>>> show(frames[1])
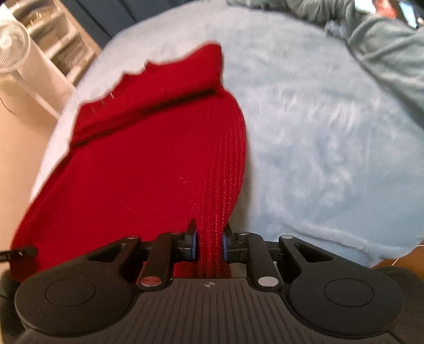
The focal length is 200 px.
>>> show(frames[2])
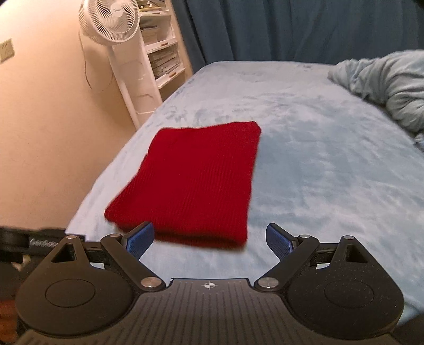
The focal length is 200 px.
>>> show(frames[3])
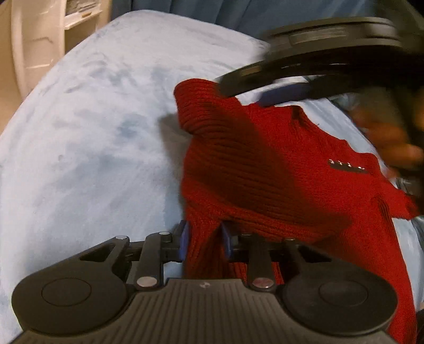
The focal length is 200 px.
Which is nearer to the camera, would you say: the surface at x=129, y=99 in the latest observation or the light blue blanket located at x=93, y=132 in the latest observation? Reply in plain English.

The light blue blanket located at x=93, y=132 in the latest observation, I think.

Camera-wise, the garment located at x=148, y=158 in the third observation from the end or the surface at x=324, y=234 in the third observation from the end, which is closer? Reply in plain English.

That's the surface at x=324, y=234 in the third observation from the end.

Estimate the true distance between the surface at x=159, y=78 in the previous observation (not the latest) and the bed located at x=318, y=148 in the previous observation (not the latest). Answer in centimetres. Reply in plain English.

Straight line: 101.5 centimeters.

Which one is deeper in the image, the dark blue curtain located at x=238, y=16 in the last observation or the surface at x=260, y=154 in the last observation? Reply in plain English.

It would be the dark blue curtain located at x=238, y=16 in the last observation.

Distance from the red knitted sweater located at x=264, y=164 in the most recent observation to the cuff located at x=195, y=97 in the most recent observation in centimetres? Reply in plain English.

They're about 8.7 centimeters apart.

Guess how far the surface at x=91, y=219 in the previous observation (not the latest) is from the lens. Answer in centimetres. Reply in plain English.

The camera is 39.8 centimeters from the surface at x=91, y=219 in the previous observation (not the latest).

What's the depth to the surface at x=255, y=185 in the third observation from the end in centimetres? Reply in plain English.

The surface at x=255, y=185 in the third observation from the end sits about 25.7 centimeters away.

